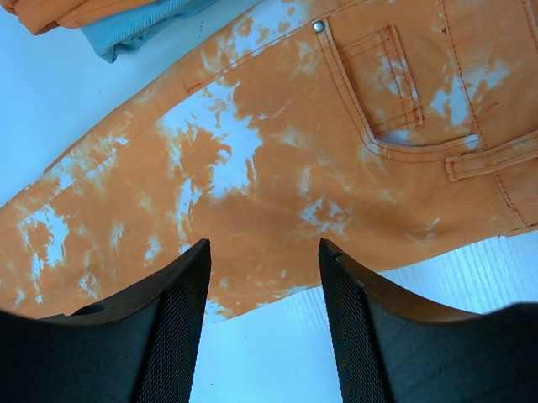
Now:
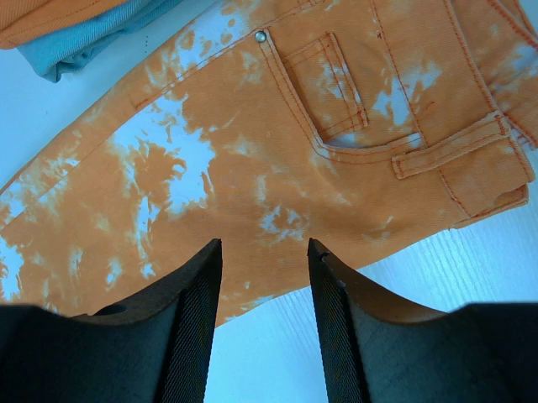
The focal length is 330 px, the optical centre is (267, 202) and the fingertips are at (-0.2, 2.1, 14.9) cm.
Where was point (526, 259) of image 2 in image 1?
out of view
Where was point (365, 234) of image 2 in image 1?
[408, 234]
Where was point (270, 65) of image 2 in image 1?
[326, 56]
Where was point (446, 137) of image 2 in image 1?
[508, 140]
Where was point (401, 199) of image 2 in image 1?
[451, 201]
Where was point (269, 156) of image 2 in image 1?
[317, 148]
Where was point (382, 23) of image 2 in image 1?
[448, 17]
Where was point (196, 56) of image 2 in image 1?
[252, 43]
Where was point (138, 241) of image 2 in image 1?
[178, 221]
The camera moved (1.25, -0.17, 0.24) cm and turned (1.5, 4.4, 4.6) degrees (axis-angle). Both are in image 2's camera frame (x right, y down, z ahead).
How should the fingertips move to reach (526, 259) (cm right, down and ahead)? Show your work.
Match in image 1: out of view, so can't triangulate
Depth by eye ≈ 21.3 cm
Right of the camera ≈ 17.0 cm
Down from the camera ≈ 3.8 cm
From the fingertips = (right, down, depth) - fingertips = (17.0, 3.8, 21.3) - (-0.2, 2.1, 14.9) = (17.2, 1.7, 6.4) cm
Between the fingers? no
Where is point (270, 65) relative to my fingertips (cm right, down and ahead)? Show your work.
Match in image 1: (326, 56)
Lens distortion: small
Without the rotation = (326, 56) rotated by (-1.5, -4.4, -4.6) degrees = (288, 64)
Disparity in x = 288 - 270 = 18 px
Pixels from centre = 288 - 267 = 21 px
Depth = (focal length × move right - pixels from centre × move ahead) / disparity = (330 × 1.25 - 21 × 0.24) / 18 = (412.5 - 5.04) / 18 = 407.46 / 18 = 22.6 cm
Right of the camera = (x - centre x) × depth / focal length = (270 - 267) × 22.6 / 330 = 0.2 cm
Down from the camera = (y - centre y) × depth / focal length = (65 - 202) × 22.6 / 330 = -9.4 cm
From the fingertips = (right, down, depth) - fingertips = (0.2, -9.4, 22.6) - (-0.2, 2.1, 14.9) = (0.4, -11.5, 7.7) cm
Between the fingers? no
